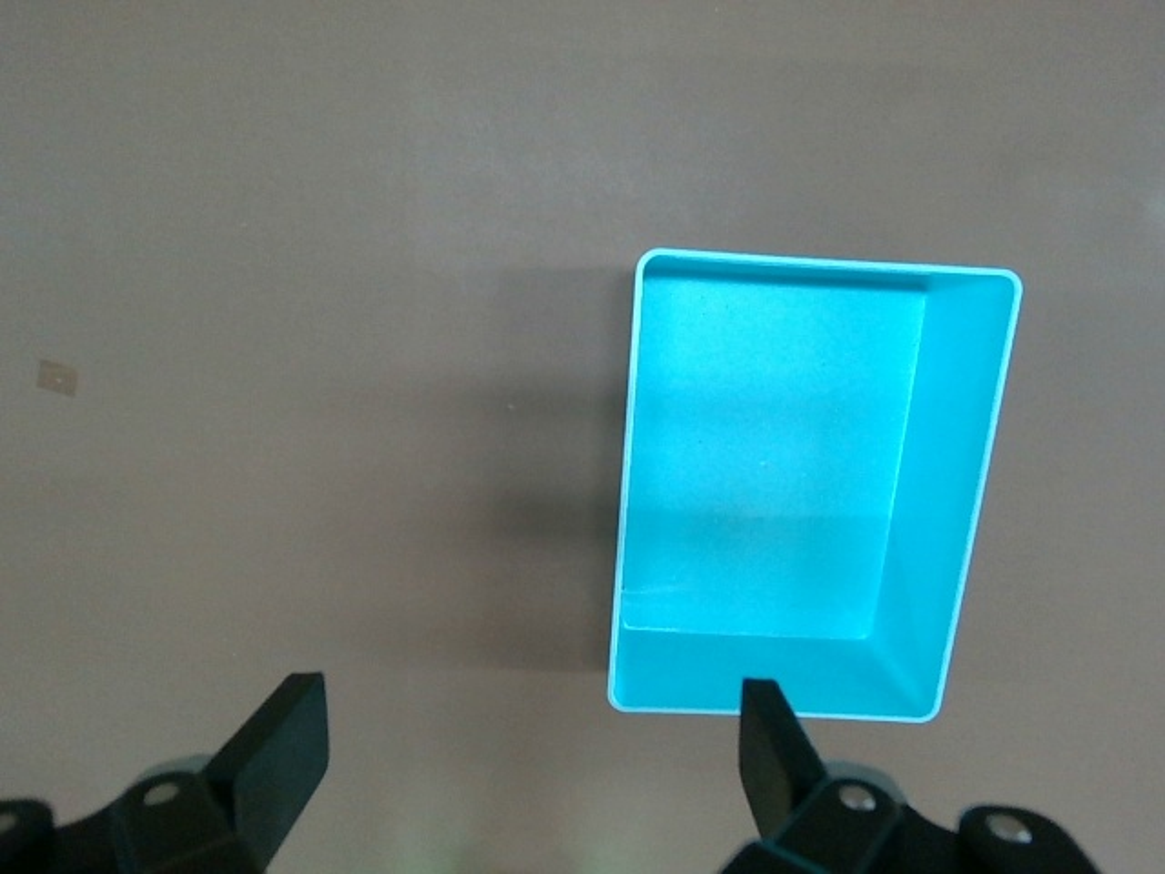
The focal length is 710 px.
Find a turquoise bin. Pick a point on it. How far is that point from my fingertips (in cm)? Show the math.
Where the fingertips would meet: pixel (540, 696), depth ~ 16.4 cm
Turquoise bin: pixel (814, 399), depth ~ 55.0 cm
Forward = object depth - fingertip depth = 55.0 - 16.4 = 38.6 cm
Right of the fingertips ~ 18.9 cm
Down from the fingertips ~ -9.1 cm
Straight-line distance = sqrt(forward**2 + right**2 + down**2) = sqrt(38.6**2 + 18.9**2 + (-9.1)**2) = 43.9 cm
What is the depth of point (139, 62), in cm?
49.1
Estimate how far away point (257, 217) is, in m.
0.515
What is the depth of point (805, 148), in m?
0.507
